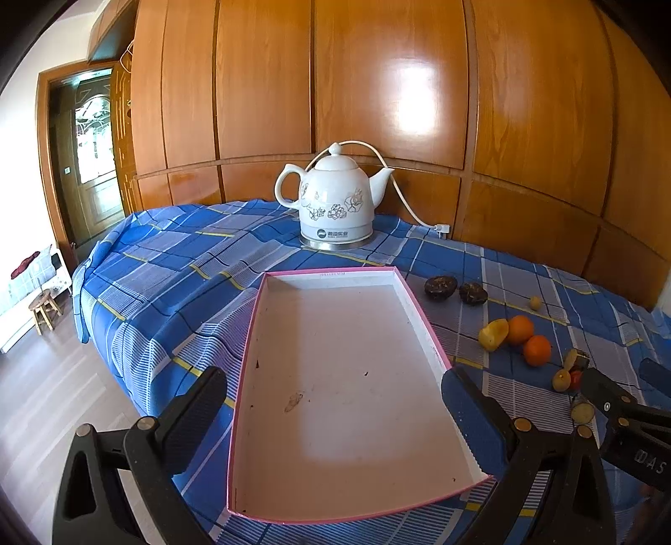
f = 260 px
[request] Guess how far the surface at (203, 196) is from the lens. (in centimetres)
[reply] approximately 85.0 centimetres
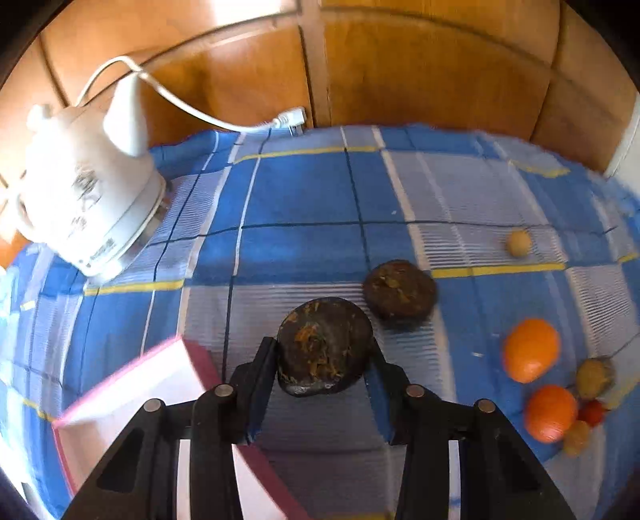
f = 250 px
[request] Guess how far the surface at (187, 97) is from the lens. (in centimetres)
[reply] approximately 21.8 centimetres
